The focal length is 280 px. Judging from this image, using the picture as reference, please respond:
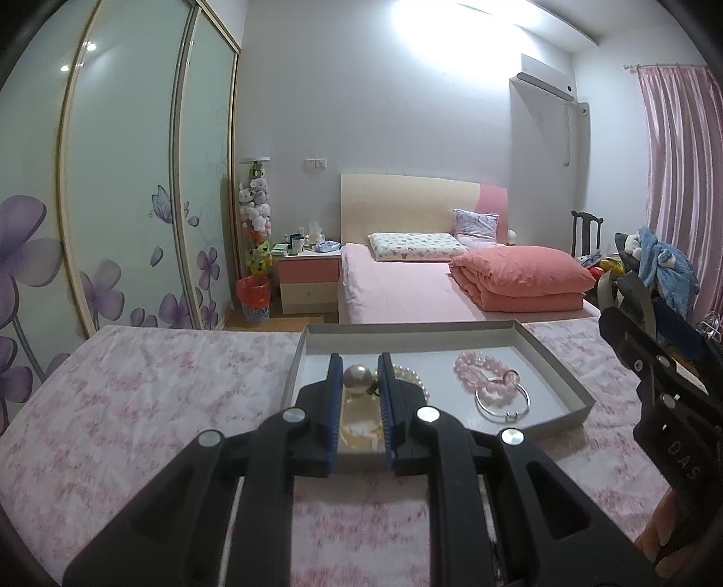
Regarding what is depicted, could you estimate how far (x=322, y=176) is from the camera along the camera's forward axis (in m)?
2.021

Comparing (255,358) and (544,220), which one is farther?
(544,220)

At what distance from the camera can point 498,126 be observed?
6.400 feet

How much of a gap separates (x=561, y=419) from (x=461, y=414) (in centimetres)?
11.0

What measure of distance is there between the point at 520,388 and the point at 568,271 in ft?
3.906

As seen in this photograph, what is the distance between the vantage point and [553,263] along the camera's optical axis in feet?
3.752

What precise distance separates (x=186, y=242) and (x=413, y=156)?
176.8 cm

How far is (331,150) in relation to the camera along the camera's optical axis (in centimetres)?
195.2

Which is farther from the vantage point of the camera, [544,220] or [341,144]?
[544,220]

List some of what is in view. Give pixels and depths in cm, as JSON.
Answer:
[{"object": "large pearl", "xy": [356, 375], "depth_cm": 11.5}, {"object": "flowered desk", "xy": [158, 398], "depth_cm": 25.3}]

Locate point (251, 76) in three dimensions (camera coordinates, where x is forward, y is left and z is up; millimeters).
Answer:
(1624, 897, 1795)

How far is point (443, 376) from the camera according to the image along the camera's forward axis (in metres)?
0.324

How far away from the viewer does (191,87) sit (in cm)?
103.8

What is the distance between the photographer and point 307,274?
1945 millimetres

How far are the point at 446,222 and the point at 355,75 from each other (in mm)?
1461

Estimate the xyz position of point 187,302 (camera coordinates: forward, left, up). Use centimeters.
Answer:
(137.9, 100.3, -4.5)

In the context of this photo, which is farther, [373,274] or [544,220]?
[544,220]

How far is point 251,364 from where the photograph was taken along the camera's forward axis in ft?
1.117
